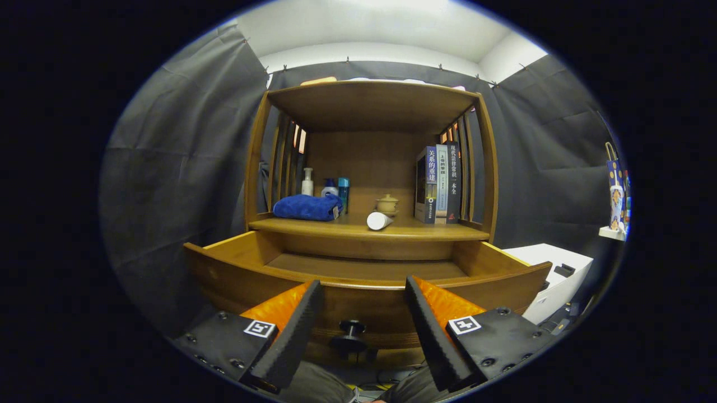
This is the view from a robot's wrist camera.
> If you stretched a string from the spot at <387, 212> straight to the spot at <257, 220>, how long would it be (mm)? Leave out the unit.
395
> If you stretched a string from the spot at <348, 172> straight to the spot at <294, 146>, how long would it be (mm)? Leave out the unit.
239
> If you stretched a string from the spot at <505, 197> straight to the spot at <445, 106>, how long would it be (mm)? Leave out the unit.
991
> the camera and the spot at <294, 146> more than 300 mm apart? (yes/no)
yes
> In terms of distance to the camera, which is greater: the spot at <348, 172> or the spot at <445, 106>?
spot at <348, 172>
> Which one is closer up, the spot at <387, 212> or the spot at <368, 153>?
spot at <387, 212>
